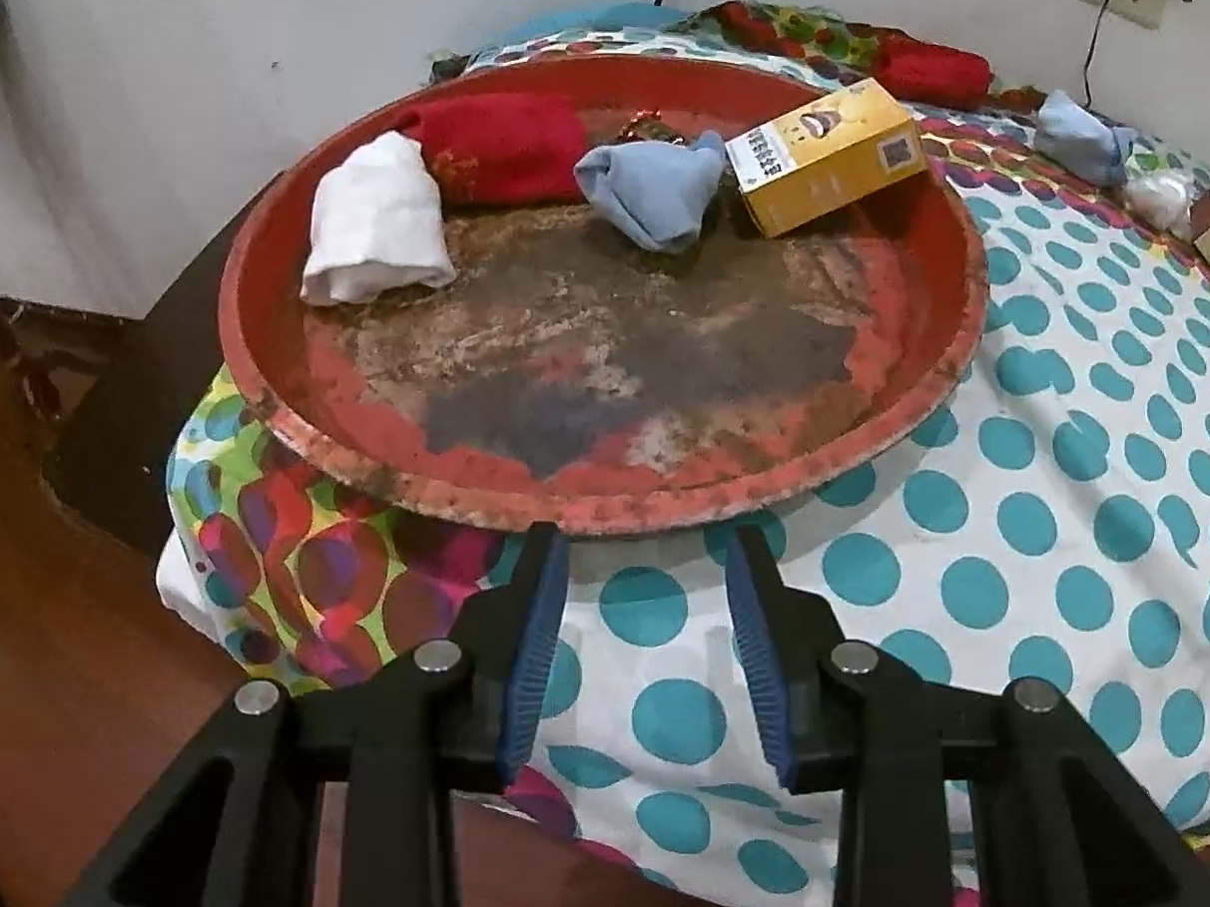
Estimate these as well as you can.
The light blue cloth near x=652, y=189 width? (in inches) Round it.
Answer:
2 in.
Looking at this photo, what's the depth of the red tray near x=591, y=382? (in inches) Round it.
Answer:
9 in.
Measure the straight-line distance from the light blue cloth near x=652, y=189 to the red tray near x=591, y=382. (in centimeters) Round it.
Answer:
8 cm.
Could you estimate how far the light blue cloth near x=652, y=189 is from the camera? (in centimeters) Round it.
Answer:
24 cm.
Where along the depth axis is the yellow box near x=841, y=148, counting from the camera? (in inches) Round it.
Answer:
10 in.
